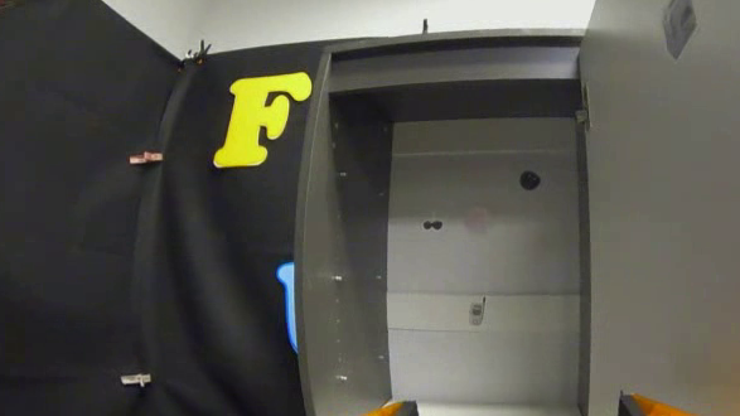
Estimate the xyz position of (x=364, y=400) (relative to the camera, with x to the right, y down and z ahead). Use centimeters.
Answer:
(-3.1, 34.2, 58.5)

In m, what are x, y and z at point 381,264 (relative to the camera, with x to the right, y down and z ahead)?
(0.019, 0.118, 0.755)

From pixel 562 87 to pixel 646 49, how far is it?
0.290 m

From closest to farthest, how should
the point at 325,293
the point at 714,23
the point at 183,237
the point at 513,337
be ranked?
the point at 714,23 → the point at 325,293 → the point at 513,337 → the point at 183,237

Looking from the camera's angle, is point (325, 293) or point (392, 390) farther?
point (392, 390)

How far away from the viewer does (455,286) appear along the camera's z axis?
0.749 metres

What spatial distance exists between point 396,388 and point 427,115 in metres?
0.606

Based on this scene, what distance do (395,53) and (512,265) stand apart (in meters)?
0.482

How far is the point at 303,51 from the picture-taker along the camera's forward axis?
3.483 feet

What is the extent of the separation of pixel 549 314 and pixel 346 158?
0.491 metres

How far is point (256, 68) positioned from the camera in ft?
3.531

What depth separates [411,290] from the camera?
77.2 cm

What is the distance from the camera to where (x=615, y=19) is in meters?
0.250

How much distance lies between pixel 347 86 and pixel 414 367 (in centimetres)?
59.1

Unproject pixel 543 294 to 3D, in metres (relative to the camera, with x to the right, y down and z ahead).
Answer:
(0.321, 0.188, 0.693)

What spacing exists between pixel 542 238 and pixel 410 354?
369 mm

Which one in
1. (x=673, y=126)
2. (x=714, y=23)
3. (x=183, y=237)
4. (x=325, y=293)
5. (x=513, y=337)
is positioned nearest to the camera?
(x=714, y=23)

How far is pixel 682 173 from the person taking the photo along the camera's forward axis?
0.498 ft

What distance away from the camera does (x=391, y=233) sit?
0.804 meters

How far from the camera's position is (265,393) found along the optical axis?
0.874m

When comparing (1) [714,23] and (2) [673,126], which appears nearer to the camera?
(1) [714,23]

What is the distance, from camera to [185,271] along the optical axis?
0.936m

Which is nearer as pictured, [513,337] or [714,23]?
[714,23]
